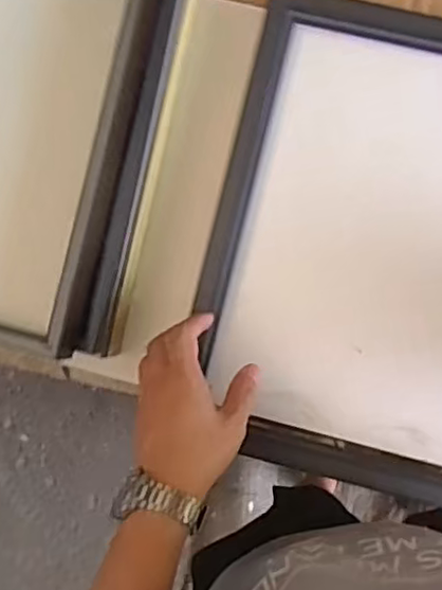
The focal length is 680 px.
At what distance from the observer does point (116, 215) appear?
559 millimetres

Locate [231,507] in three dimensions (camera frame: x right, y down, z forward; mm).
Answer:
(23, 419, 1313)

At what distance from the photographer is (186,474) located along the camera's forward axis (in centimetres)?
46.9

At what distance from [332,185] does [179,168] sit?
135mm

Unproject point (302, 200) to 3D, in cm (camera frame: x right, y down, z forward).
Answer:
(7.3, -8.1, 58.8)

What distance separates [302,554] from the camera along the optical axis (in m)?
0.494

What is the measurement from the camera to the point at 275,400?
58.1 cm

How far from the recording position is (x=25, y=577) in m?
1.417

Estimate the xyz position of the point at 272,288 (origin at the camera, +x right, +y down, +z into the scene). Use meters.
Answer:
(0.046, -0.005, 0.589)

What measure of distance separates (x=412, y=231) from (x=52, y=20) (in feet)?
1.145

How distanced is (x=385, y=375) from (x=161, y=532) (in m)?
0.237

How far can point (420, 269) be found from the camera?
22.54 inches

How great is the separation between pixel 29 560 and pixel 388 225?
1.172 m

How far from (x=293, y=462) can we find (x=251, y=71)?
0.336 metres

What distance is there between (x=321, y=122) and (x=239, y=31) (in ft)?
0.339

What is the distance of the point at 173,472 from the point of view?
469 mm

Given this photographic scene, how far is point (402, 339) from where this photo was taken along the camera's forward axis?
1.875ft

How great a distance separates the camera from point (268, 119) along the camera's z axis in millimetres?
589
